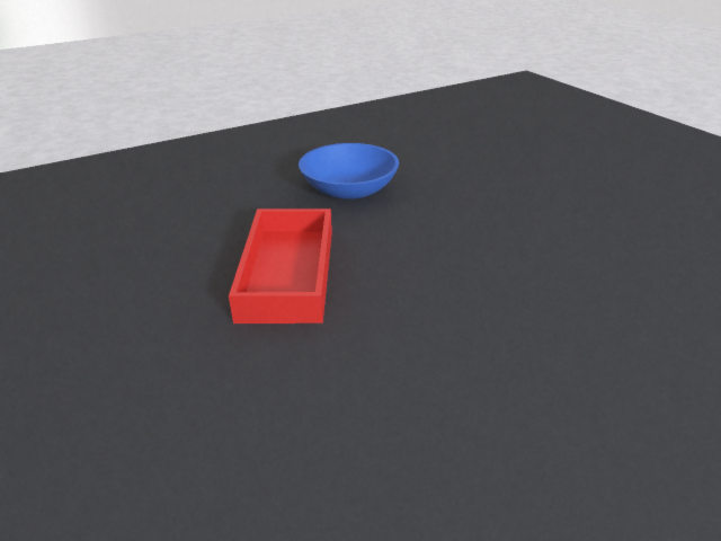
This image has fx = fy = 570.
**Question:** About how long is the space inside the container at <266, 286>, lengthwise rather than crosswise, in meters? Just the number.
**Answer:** 0.10

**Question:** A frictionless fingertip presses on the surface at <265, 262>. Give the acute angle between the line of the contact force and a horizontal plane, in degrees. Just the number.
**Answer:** 90

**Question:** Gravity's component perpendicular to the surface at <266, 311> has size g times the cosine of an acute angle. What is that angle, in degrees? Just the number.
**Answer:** 90

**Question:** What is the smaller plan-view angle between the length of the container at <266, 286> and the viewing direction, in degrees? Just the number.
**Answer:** 1

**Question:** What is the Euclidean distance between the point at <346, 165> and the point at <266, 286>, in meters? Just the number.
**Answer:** 0.18

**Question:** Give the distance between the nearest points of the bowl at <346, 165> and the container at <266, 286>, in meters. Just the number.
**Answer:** 0.03

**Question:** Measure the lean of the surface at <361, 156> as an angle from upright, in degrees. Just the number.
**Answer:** 33

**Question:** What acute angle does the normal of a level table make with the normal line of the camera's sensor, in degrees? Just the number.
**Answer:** 55

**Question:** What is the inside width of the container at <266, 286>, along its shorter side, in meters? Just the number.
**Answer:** 0.05

